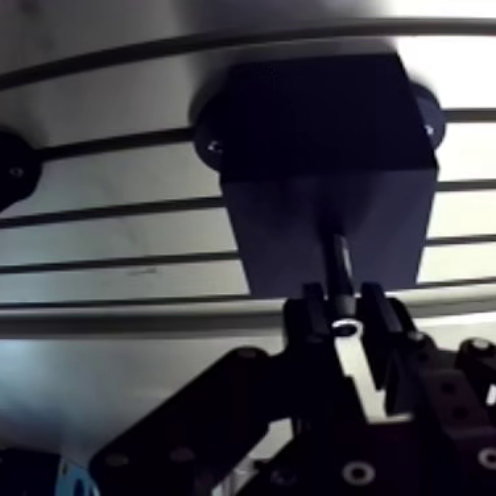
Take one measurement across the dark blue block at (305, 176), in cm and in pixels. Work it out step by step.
True size ≈ 7.3 cm
Opposite edges: (220, 184), (437, 165)
Apparent size = sqrt((437 - 220)^2 + (184 - 165)^2) = 218 px
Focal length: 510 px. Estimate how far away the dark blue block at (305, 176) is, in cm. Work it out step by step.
Depth = focal length * true size / apparent size = 510 * 7.3 / 218 = 17.1 cm
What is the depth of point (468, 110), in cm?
22.8
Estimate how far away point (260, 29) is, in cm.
20.1
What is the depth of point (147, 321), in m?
0.39
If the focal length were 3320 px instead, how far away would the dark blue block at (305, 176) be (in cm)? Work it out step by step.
Depth = focal length * true size / apparent size = 3320 * 7.3 / 218 = 111.2 cm
